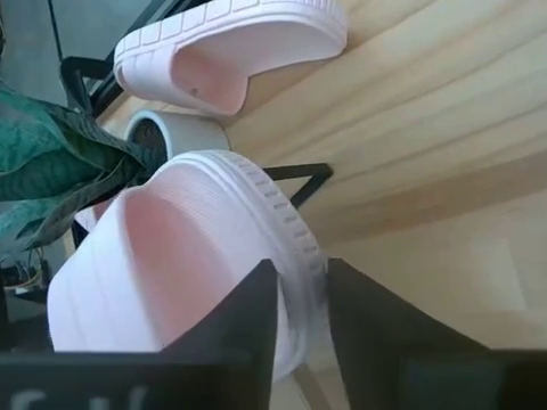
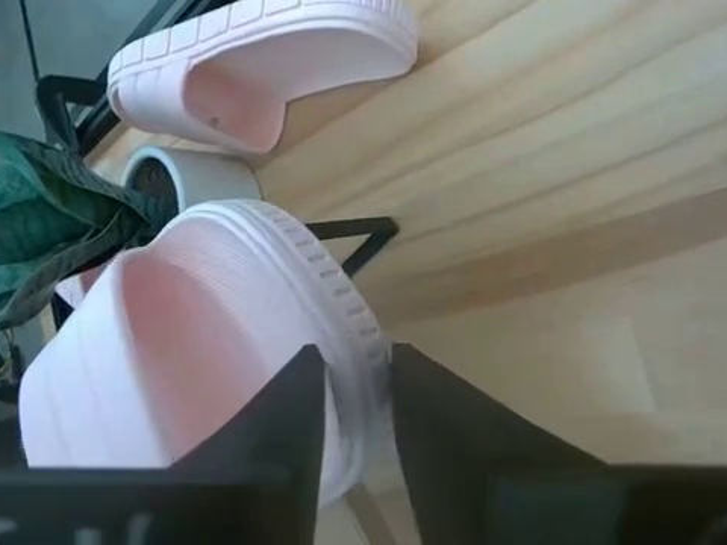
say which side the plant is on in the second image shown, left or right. Left.
